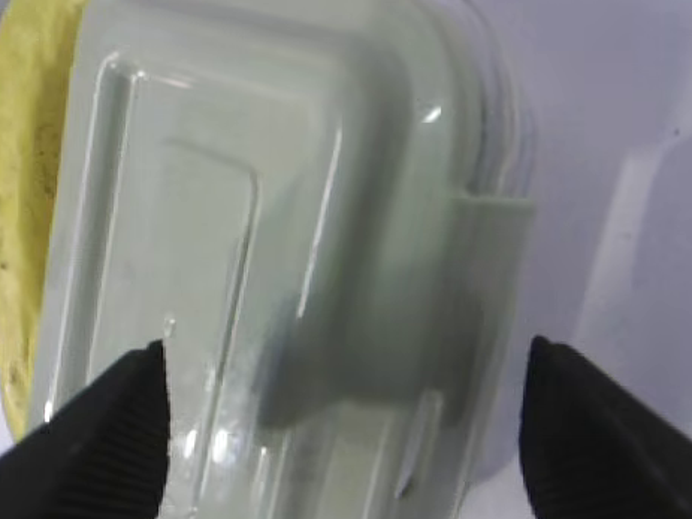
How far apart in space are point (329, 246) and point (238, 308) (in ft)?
0.08

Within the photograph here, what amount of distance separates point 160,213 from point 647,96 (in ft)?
0.32

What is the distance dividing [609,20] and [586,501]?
9.6 cm

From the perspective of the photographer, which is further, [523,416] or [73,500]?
[523,416]

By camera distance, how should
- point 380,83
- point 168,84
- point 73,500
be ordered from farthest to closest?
point 168,84
point 380,83
point 73,500

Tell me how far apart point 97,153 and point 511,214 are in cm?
8.5

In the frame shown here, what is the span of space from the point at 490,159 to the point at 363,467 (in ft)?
0.18

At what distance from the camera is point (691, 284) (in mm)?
141

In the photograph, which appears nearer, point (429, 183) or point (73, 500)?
point (73, 500)

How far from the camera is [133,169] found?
0.15m

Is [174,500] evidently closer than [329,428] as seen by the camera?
No

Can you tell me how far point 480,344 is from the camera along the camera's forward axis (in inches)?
4.90

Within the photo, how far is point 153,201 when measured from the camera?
5.63 inches

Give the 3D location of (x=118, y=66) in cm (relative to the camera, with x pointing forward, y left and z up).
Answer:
(14.5, 4.5, 3.8)

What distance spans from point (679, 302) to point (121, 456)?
10.5cm

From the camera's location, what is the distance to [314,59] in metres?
0.12

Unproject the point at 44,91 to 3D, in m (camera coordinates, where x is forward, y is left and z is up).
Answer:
(0.214, 0.088, 0.049)

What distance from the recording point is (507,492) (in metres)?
0.17

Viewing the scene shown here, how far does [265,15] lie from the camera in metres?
0.12

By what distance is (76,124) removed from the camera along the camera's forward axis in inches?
6.18

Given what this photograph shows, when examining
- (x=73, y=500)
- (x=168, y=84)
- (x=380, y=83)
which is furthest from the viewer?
(x=168, y=84)

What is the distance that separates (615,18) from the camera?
5.72 inches

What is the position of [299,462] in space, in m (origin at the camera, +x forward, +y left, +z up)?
(0.125, 0.008, -0.034)
